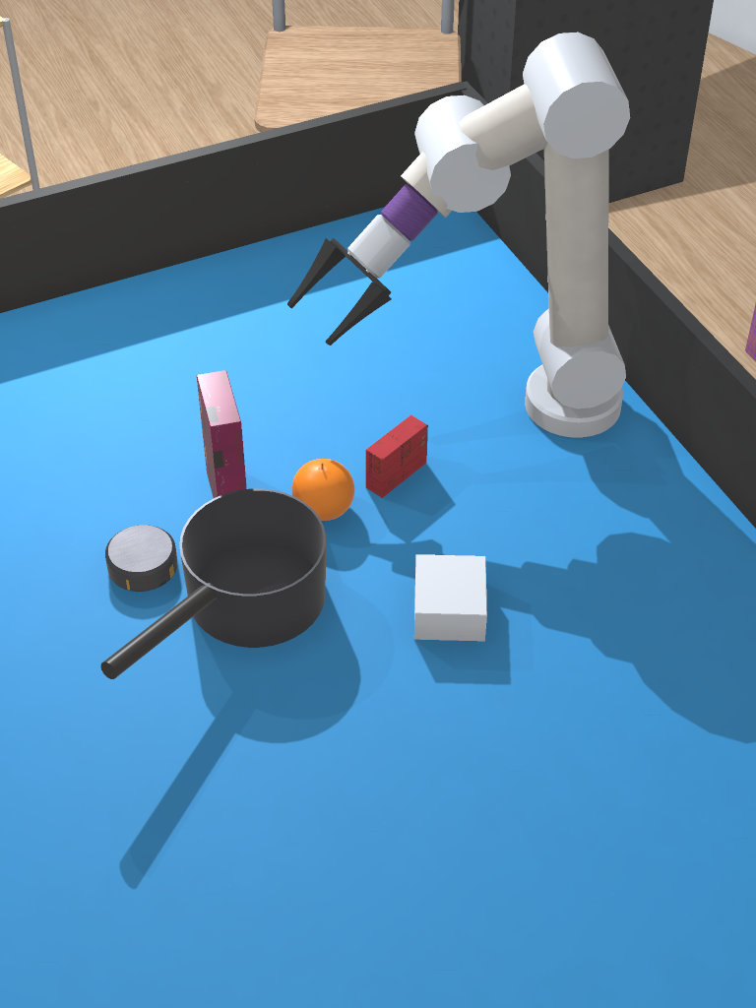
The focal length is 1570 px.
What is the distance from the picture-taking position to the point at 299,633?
6.064 ft

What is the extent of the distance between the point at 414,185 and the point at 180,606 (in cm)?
58.2

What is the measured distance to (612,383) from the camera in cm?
203.4

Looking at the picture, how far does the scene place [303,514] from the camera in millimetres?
1878

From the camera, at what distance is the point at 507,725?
5.770 feet

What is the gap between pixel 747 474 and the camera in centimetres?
195.4

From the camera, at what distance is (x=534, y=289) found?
7.562 ft

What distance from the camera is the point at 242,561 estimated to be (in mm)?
1925

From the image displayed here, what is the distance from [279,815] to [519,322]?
882 millimetres

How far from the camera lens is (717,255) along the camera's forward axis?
3.742 m

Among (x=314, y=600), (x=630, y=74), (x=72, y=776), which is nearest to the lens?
(x=72, y=776)

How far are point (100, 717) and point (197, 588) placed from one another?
180 mm

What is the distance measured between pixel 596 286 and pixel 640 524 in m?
0.302

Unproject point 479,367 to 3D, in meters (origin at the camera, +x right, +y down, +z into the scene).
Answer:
(0.142, -0.189, 2.184)

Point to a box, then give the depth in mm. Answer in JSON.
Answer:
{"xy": [396, 456], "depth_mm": 1979}

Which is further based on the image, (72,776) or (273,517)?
(273,517)

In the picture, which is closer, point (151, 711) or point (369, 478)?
point (151, 711)

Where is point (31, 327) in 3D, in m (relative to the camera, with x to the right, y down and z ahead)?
(-0.495, -0.252, 2.242)
